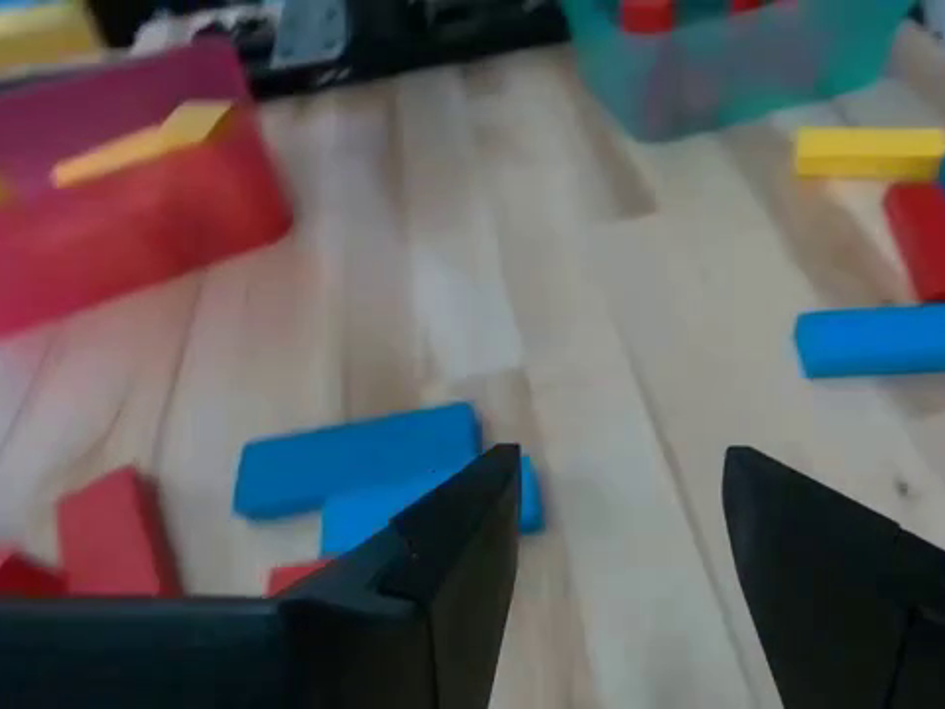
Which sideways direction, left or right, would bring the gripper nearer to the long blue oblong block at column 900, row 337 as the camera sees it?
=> Right
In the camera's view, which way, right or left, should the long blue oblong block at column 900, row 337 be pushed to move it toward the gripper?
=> Left
